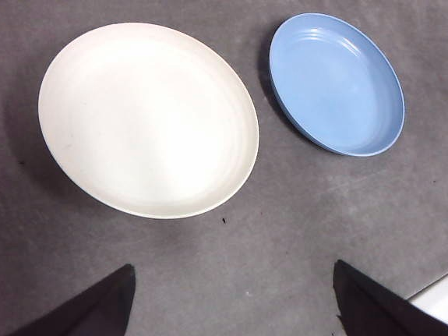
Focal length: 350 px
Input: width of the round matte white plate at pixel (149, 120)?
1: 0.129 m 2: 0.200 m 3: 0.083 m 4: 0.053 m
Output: 2
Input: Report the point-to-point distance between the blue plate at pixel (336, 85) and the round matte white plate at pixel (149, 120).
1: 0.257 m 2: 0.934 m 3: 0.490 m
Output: 1
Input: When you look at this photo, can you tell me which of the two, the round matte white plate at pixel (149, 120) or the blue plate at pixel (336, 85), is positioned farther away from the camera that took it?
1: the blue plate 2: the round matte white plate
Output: 1
